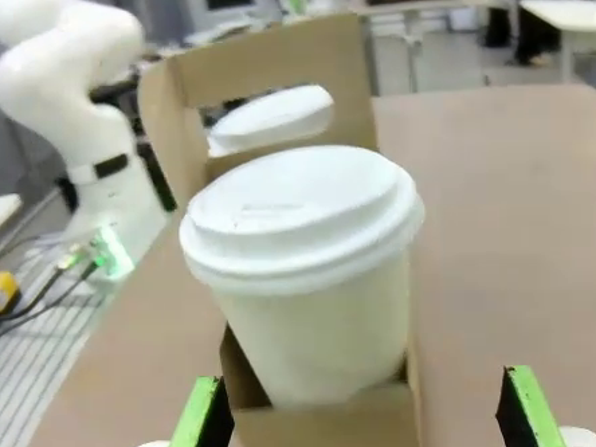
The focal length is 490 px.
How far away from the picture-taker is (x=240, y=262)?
0.155 m

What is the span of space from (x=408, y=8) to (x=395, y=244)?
5.975ft

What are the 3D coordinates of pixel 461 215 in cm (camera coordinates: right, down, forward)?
(15.4, -0.9, 44.7)

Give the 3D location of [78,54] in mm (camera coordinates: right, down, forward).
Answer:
(-305, -236, 606)

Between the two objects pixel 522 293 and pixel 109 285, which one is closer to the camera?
pixel 522 293

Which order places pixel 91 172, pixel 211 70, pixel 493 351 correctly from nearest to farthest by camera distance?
pixel 211 70 < pixel 493 351 < pixel 91 172

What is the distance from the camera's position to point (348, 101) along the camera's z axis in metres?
0.209

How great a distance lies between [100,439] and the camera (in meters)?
0.307

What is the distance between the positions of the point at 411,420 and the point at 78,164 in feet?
2.078

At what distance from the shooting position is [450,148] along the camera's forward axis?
1.910 ft

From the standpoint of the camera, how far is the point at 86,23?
61.5cm

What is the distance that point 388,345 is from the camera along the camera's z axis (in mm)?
187

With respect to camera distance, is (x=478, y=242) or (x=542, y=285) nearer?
(x=542, y=285)

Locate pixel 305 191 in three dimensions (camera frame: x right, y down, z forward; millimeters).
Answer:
(2, -11, 164)

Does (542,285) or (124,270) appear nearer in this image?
(542,285)

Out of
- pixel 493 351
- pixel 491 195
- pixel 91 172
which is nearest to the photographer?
pixel 493 351

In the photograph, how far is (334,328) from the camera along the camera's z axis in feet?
0.554

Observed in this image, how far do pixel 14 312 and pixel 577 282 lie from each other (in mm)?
836

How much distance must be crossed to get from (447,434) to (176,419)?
0.591 ft

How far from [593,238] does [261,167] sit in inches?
12.94

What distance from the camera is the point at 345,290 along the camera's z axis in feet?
0.520

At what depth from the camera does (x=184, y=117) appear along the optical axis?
21.1cm

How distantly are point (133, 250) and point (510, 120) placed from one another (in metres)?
0.597
